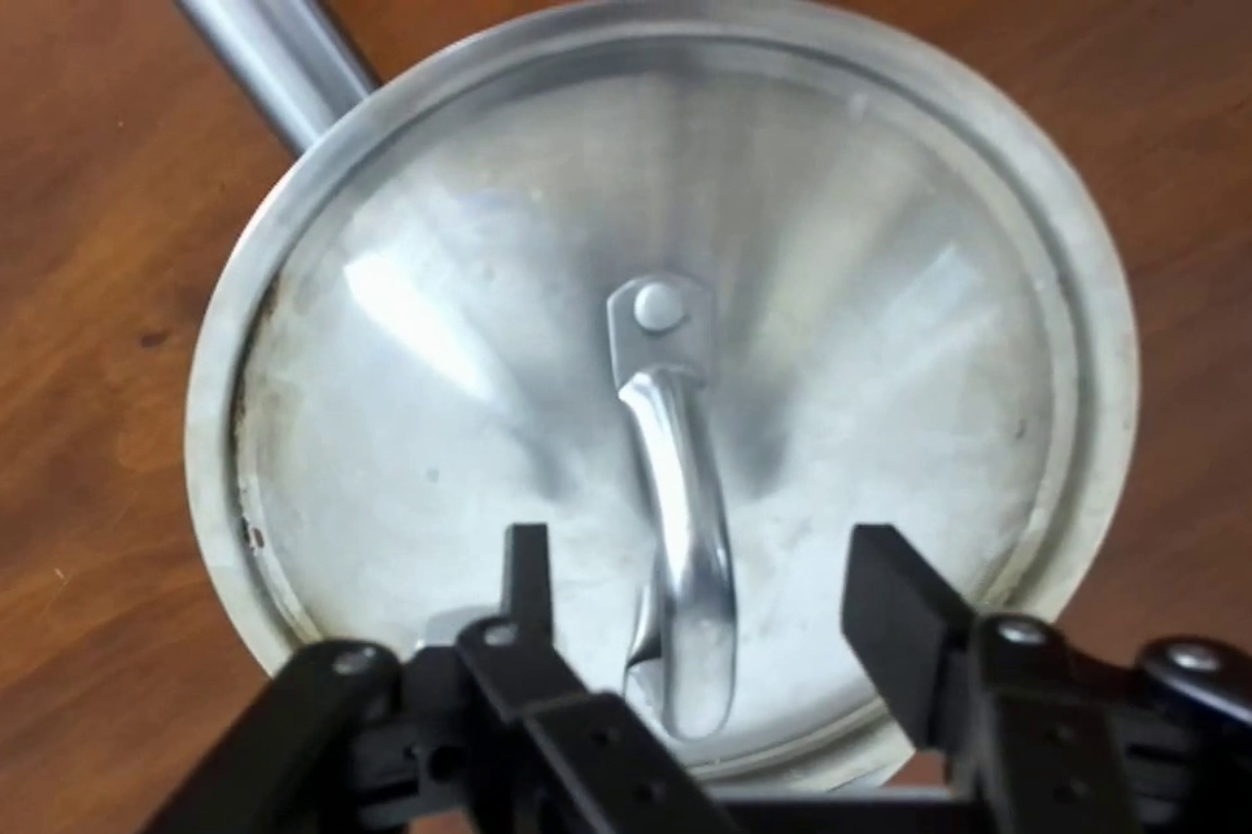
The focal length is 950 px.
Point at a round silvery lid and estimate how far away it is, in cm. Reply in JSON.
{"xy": [744, 151], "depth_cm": 16.1}
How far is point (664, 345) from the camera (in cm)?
16.8
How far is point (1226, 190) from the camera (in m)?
0.275
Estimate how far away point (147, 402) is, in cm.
29.6
